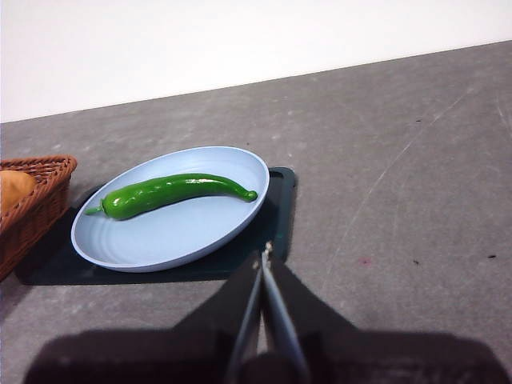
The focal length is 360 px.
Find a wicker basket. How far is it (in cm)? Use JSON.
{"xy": [29, 204], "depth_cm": 34.9}
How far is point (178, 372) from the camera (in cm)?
5.3
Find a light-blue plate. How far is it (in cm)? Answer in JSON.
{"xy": [175, 236], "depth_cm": 35.2}
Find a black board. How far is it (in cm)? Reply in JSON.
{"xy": [279, 209], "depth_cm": 36.1}
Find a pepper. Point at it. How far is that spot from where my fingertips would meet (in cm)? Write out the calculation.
Where the fingertips would meet: at (262, 260), depth ≈ 13.4 cm
Pepper: at (164, 193), depth ≈ 38.6 cm
Forward = object depth - fingertip depth = 38.6 - 13.4 = 25.2 cm
Right of the fingertips ≈ -10.5 cm
Down from the fingertips ≈ -2.3 cm
Distance = sqrt(forward^2 + right^2 + down^2) = sqrt(25.2^2 + (-10.5)^2 + (-2.3)^2) = 27.4 cm
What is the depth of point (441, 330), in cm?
22.6
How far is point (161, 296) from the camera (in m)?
0.296
